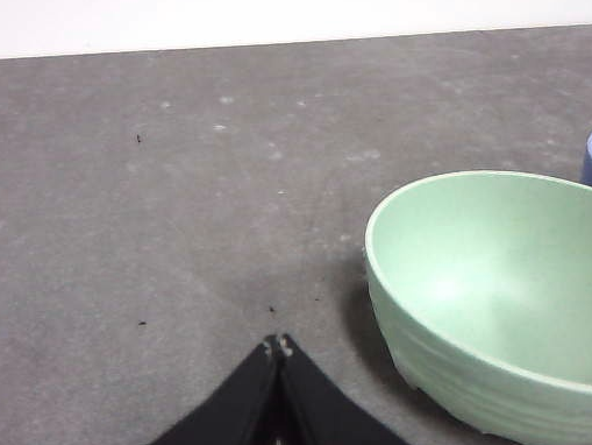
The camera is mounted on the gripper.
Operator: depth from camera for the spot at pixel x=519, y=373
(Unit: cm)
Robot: Close to 17.5 centimeters.
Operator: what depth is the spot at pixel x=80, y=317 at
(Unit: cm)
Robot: The depth is 29.4 centimeters.
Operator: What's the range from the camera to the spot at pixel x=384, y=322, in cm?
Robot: The spot at pixel x=384, y=322 sits about 22.6 centimeters away.
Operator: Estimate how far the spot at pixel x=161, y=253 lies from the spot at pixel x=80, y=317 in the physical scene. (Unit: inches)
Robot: It's about 2.7 inches.
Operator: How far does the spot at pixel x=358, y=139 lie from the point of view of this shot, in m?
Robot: Roughly 0.497 meters from the viewpoint.
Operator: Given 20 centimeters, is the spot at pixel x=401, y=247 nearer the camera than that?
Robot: No.
